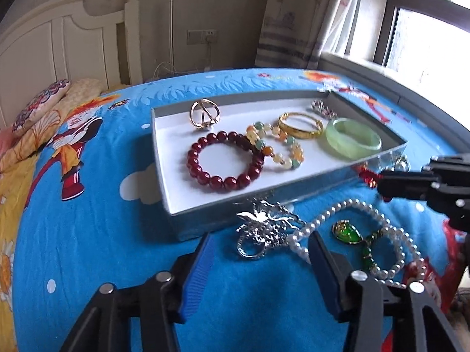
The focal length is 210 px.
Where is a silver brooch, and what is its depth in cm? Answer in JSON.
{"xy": [263, 230], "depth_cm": 14.0}
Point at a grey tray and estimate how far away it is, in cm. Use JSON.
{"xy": [182, 223], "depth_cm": 12.1}
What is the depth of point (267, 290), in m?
0.119
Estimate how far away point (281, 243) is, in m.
0.141
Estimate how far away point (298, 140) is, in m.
0.239
